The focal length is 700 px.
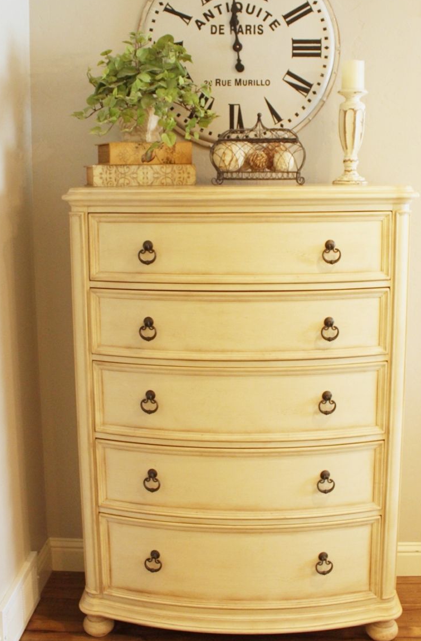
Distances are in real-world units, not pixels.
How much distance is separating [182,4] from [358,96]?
28.0 inches

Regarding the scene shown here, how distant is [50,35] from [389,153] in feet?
4.07

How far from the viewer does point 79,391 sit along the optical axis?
7.03ft

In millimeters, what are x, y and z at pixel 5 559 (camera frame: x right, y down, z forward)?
(-647, 755, 2231)

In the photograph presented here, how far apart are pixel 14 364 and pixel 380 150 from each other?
57.0 inches

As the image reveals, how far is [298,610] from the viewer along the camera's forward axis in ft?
7.15

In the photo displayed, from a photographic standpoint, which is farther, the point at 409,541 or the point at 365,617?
the point at 409,541

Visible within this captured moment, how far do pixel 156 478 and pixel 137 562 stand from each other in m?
0.30

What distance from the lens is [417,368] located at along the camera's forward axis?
2.52m

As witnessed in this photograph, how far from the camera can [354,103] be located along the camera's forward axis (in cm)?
208

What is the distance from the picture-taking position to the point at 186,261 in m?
1.99

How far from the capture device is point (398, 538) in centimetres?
260

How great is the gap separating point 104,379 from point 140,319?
0.75 feet

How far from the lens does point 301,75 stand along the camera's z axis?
235 cm

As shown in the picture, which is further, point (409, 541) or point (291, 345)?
point (409, 541)

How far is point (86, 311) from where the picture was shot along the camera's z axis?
6.84ft

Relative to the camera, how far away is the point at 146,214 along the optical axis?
199cm

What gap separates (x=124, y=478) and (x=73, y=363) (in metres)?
0.58

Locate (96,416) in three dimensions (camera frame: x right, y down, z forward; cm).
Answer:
(-35, 29, 215)

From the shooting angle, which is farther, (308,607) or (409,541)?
(409,541)

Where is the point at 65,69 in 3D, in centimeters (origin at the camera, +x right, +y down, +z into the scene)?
(-50, -87, 240)
